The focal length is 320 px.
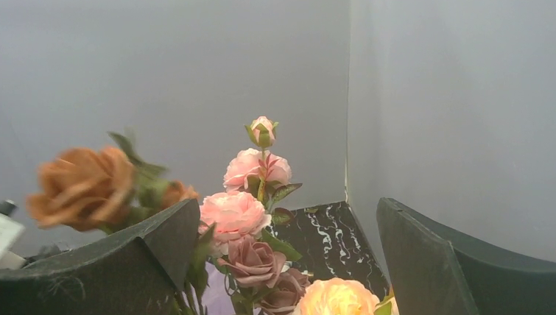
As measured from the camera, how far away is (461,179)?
372mm

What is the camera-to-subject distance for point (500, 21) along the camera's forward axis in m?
0.28

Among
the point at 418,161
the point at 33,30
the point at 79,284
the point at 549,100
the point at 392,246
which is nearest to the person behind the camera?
the point at 79,284

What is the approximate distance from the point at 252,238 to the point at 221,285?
52.8 cm

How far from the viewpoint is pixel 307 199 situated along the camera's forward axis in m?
0.97

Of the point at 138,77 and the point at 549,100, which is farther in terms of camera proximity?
the point at 138,77

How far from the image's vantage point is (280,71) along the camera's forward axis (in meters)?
0.76

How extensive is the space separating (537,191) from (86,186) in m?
0.34

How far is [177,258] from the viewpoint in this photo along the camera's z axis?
0.12m

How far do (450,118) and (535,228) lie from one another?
0.15 metres

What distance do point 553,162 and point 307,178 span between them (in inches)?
27.51

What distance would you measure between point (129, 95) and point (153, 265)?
72.3cm

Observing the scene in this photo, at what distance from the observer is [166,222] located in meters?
0.11

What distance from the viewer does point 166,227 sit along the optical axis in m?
0.11

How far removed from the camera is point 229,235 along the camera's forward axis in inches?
11.52

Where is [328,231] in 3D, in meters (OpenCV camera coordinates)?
(0.143, 0.207, 0.885)

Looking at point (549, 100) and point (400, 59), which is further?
point (400, 59)

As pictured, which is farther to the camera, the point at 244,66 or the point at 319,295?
the point at 244,66

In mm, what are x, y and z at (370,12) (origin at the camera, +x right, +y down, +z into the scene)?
(174, -270, 591)

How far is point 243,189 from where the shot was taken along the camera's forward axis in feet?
1.12

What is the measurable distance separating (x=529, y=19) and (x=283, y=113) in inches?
23.43

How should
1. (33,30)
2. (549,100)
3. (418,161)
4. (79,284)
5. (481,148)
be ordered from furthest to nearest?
(33,30), (418,161), (481,148), (549,100), (79,284)

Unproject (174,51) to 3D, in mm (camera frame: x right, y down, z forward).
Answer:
(-223, -229, 706)
